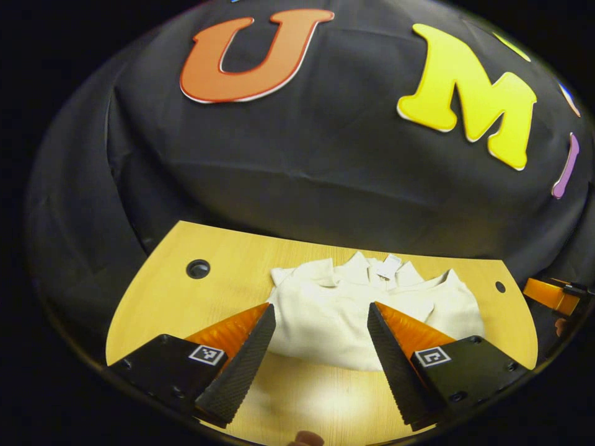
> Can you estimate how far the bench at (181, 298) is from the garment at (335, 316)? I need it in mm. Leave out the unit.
272
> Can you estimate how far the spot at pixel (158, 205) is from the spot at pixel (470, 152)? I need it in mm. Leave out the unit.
795
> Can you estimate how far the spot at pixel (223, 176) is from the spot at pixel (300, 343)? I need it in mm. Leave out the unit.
400
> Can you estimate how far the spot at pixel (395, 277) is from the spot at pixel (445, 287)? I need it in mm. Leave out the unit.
138
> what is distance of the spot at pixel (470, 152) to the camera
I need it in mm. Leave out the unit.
270
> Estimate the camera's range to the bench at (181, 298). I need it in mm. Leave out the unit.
283
